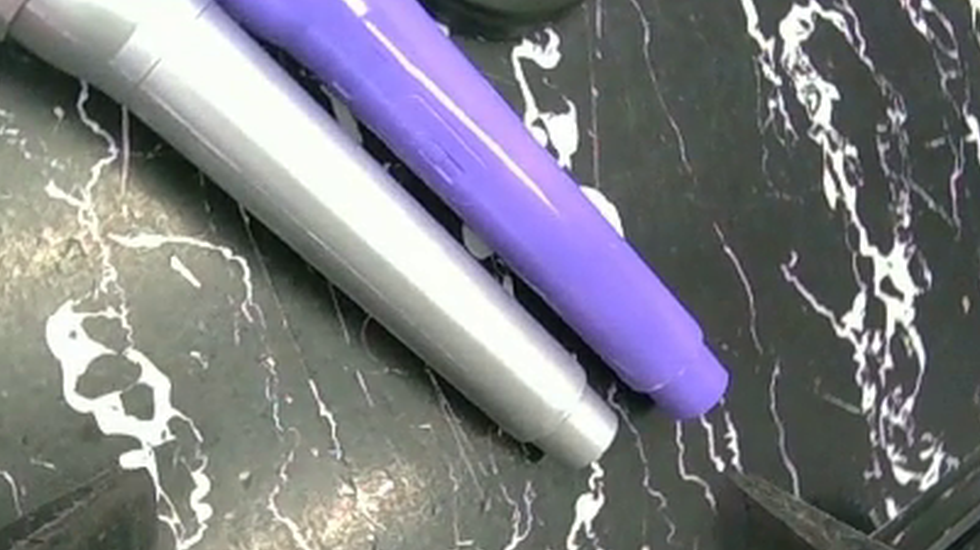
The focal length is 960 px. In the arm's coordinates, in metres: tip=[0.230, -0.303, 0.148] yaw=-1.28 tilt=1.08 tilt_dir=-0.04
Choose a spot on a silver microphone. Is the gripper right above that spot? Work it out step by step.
Silver microphone: at (248, 108)
Where the gripper would land: (185, 492)
Gap right in the picture ≈ 0.000 m
Gap up in the picture ≈ 0.095 m
Picture right, in the arm's axes = (cos(yaw), sin(yaw)) = (cos(-1.28), sin(-1.28)) = (0.287, -0.958)
Picture up, in the arm's axes = (-sin(yaw), cos(yaw)) = (0.958, 0.287)
Move = gap right * picture right + gap up * picture up = 0.000 * (0.287, -0.958) + 0.095 * (0.958, 0.287) = (0.091, 0.027) m
Goal = tip + move = (0.230, -0.303) + (0.091, 0.027) = (0.321, -0.276) m
Length of the move = sqrt(0.091^2 + 0.027^2) = 0.095 m
Lined up (within 0.02 m)? 0.095 >= 0.02, so no
